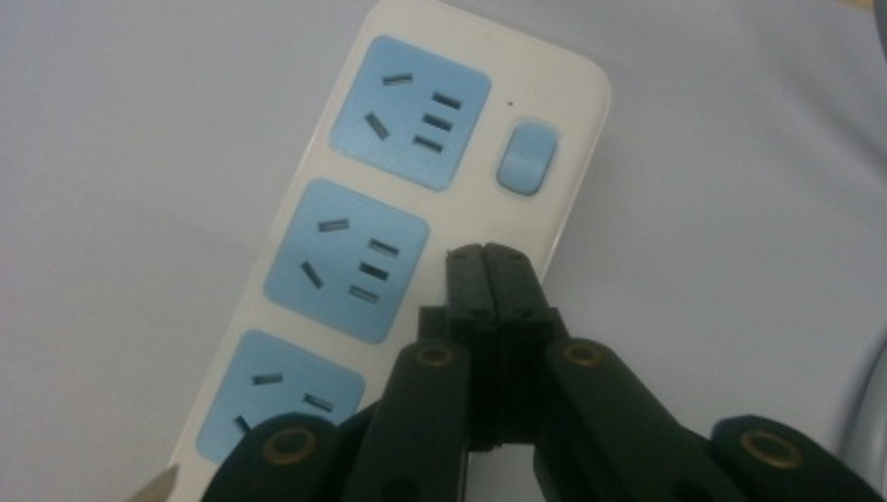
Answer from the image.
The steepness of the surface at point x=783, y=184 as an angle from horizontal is 0 degrees.
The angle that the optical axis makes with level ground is 86 degrees.
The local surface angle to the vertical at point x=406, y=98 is 87 degrees.
